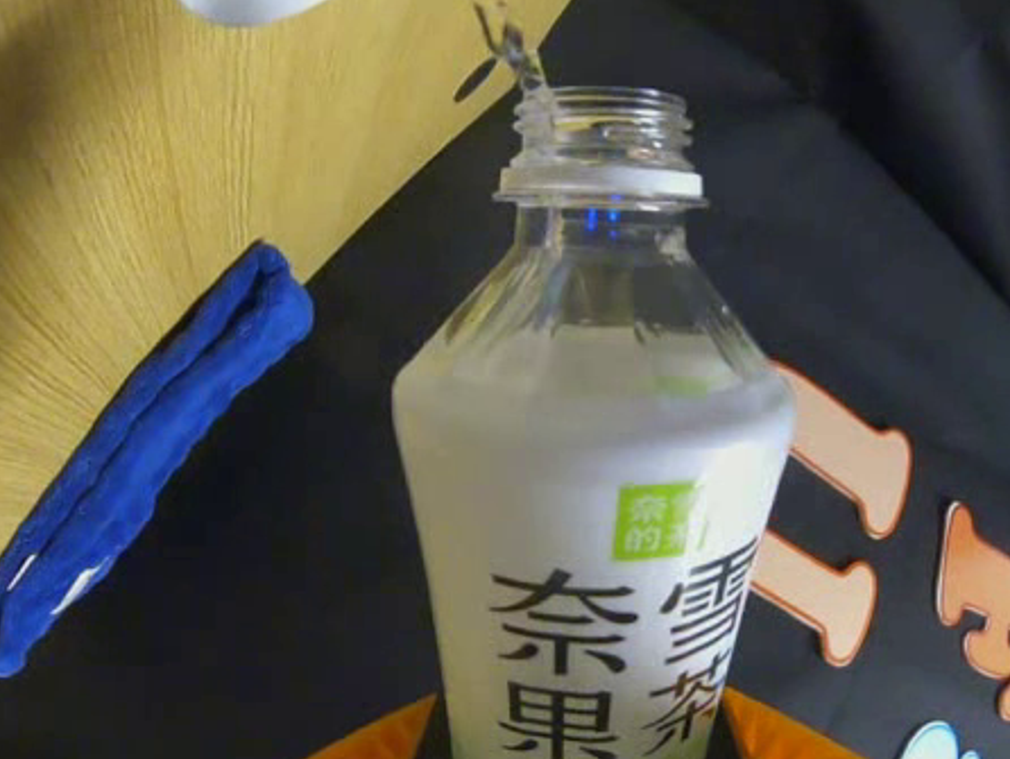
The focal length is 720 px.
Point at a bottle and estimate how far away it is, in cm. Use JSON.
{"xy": [587, 399], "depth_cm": 8.4}
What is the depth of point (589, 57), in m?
0.809
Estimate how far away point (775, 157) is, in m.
0.869
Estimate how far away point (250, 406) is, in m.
0.544
